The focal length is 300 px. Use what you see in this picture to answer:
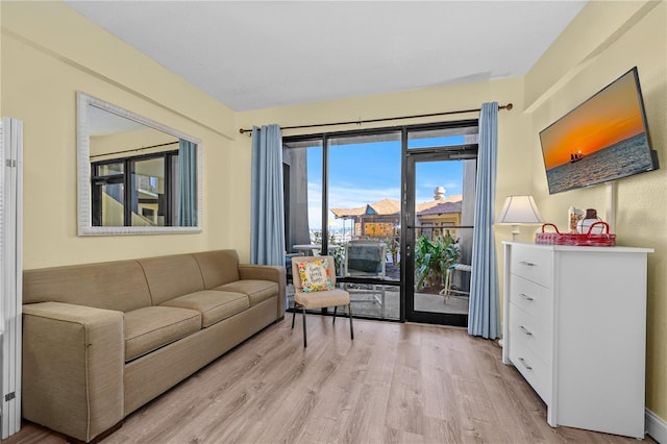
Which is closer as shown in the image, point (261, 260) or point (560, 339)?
point (560, 339)

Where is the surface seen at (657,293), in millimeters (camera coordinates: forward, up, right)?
(1619, -389, 1762)

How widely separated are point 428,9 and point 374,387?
2718 mm

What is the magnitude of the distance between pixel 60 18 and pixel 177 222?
5.92 ft

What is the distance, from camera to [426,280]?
11.5ft

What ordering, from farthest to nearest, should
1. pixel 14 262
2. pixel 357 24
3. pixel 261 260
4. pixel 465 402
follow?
pixel 261 260, pixel 357 24, pixel 465 402, pixel 14 262

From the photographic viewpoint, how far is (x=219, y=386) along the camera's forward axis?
210 centimetres

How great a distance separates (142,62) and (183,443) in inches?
117

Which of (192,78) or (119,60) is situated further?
(192,78)

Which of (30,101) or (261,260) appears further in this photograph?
(261,260)

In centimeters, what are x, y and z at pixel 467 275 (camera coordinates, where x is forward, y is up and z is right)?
(335, -61, 151)

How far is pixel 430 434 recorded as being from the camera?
162 cm

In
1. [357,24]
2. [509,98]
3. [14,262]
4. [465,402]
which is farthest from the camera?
[509,98]

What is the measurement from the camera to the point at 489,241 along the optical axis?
305 cm

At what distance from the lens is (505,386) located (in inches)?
83.4

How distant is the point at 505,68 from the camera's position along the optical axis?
2.93m

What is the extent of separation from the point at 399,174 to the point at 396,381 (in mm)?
2249

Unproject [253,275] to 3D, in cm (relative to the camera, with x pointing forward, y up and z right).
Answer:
(357, -64, -96)

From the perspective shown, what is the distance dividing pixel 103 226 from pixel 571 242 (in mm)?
3364

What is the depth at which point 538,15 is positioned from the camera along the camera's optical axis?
7.21 ft

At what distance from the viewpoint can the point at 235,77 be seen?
10.3 ft

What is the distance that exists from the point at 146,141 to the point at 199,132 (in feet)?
2.52

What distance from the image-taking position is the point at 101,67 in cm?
233
